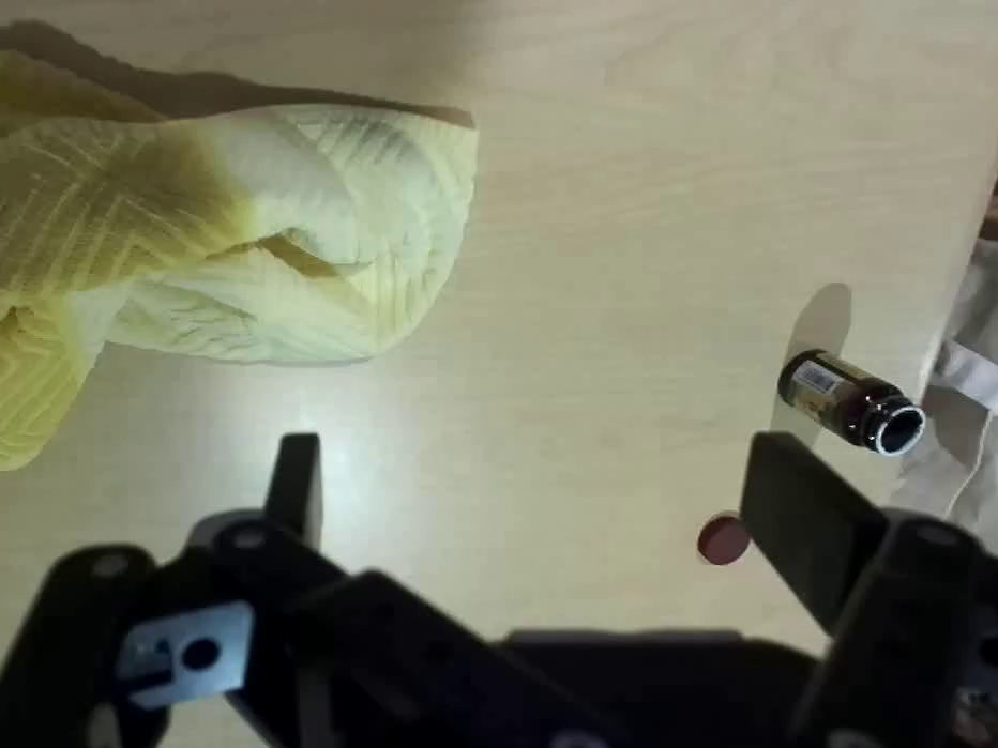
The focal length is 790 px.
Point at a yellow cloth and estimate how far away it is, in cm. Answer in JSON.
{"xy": [129, 237], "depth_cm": 34.7}
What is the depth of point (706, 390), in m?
0.56
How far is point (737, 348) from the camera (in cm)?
54.9
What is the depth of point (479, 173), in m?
0.45
